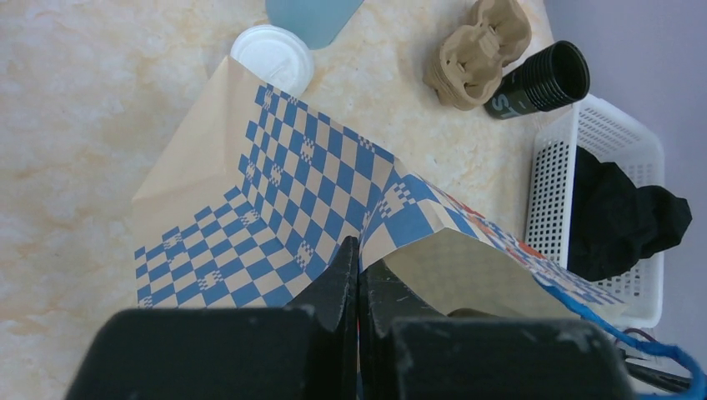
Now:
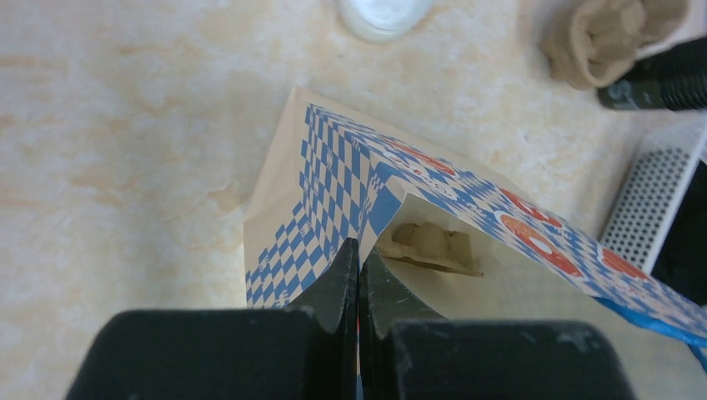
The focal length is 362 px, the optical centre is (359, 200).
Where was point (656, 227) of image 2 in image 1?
[562, 212]
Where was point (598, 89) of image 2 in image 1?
[483, 105]
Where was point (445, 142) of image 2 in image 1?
hidden
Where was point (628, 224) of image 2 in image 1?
[542, 215]
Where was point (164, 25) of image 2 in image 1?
[62, 141]
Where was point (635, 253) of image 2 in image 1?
[553, 239]
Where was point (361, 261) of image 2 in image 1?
on the gripper
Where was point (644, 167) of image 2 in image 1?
[541, 163]
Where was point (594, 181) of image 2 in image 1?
[506, 183]
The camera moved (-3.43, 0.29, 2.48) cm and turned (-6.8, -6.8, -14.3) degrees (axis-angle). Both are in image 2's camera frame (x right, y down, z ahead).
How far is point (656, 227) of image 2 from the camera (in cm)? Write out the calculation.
Match in image 1: (562, 212)
Lens distortion: small
With the camera's turn undone = (562, 212) rotated by (6.8, 6.8, 14.3) degrees = (616, 228)
Parallax in x = 616 − 656 = -40 px
Pixels from centre = 616 − 359 = 257 px
Depth = (focal length × move right − pixels from centre × move ahead) / parallax = (362 × (-3.43) − 257 × 2.48) / (-40) = (-1241.66 − 637.36) / (-40) = -1879.02 / (-40) = 47.0 cm
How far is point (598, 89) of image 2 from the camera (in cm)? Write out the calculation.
Match in image 1: (483, 105)
Lens distortion: small
With the camera's turn undone = (483, 105) rotated by (6.8, 6.8, 14.3) degrees = (566, 94)
Parallax in x = 566 − 598 = -32 px
Pixels from centre = 566 − 359 = 207 px
Depth = (focal length × move right − pixels from centre × move ahead) / parallax = (362 × (-3.43) − 207 × 2.48) / (-32) = (-1241.66 − 513.36) / (-32) = -1755.02 / (-32) = 54.8 cm
